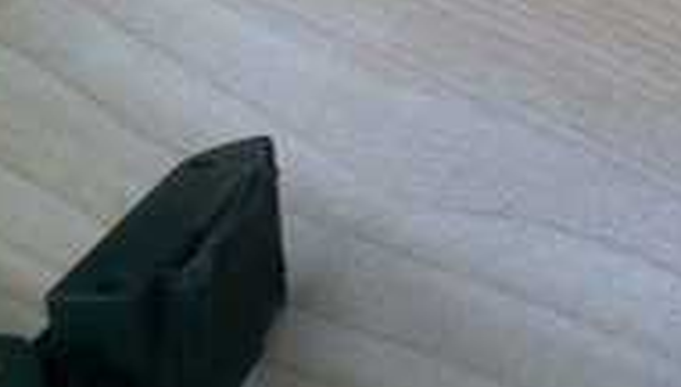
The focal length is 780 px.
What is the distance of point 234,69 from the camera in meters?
0.127

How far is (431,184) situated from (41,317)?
0.180 feet

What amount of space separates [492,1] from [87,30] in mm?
66

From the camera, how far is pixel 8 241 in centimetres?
12.0

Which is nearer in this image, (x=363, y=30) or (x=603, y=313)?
(x=603, y=313)

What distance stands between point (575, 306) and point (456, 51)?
0.146ft

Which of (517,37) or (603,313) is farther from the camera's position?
(517,37)

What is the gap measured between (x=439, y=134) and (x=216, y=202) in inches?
1.89

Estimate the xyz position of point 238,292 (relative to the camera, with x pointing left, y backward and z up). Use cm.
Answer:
(0.9, -7.9, -0.9)

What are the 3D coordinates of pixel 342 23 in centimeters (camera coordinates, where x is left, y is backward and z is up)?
(-0.1, -12.8, 2.8)

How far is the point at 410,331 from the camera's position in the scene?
0.343ft

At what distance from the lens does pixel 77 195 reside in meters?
0.121

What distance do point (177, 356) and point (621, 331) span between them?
0.195 ft

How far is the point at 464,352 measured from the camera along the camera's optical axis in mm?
102

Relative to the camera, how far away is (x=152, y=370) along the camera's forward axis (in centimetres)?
6.5

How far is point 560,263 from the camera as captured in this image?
4.13 inches

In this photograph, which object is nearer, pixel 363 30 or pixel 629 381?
pixel 629 381

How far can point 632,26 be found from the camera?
0.119 m

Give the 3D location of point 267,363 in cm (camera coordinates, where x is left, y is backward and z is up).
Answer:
(0.9, -10.6, -2.2)

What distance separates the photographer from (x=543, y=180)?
0.362ft
